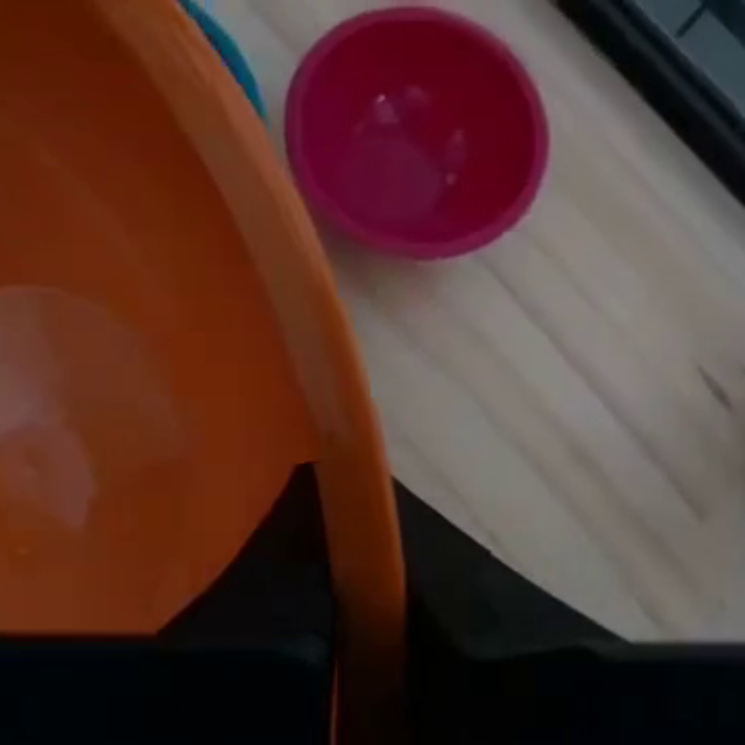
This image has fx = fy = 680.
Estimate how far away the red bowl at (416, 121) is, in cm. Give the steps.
Real size ~ 11.5 cm
Edge pixels: (286, 133), (547, 133)
Apparent size = 547 - 286 = 261 px
Depth = focal length * real size / apparent size = 680 * 11.5 / 261 = 30.0 cm
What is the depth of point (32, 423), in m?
0.149
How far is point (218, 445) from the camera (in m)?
0.135
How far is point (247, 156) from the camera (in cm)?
7.1
